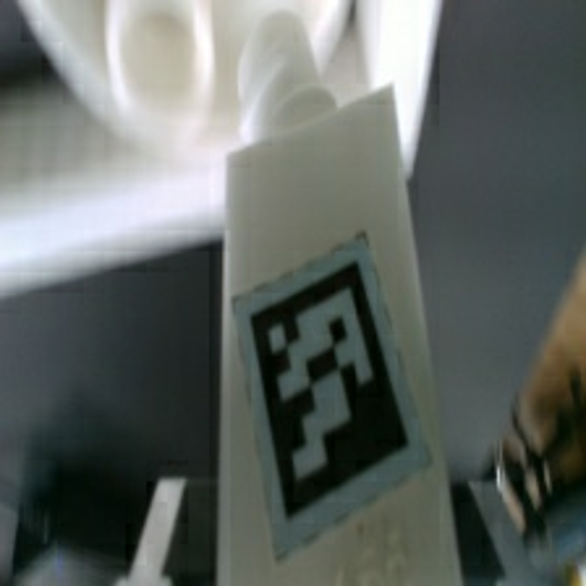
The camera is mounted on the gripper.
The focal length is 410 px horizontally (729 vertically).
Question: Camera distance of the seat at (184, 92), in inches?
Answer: 5.9 in.

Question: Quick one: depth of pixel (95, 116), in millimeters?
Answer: 152 mm.

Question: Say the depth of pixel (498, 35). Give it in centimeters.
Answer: 19.9 cm.

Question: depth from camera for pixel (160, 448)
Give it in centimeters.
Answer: 34.1 cm.

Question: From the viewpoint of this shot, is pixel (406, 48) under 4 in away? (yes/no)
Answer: No.

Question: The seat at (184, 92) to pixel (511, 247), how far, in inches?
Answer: 9.5 in.

